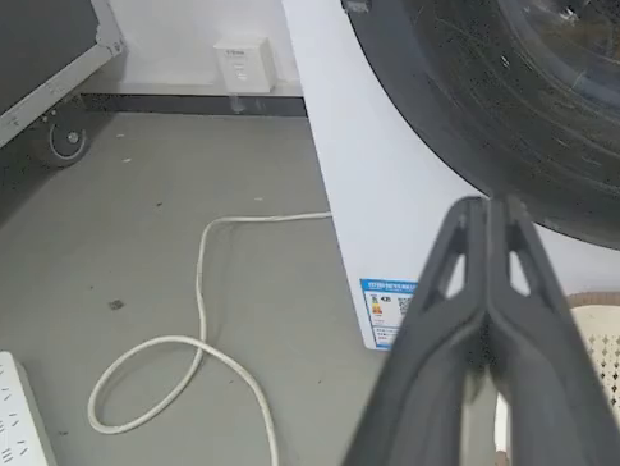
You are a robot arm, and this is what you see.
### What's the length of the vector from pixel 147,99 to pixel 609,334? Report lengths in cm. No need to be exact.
108 cm

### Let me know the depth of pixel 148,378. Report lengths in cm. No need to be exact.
84 cm

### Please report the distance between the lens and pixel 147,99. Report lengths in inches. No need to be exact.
54 in

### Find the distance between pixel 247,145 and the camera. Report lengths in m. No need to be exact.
1.22 m

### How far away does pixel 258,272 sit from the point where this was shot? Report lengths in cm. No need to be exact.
94 cm

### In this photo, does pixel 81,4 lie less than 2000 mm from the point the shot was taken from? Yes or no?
yes

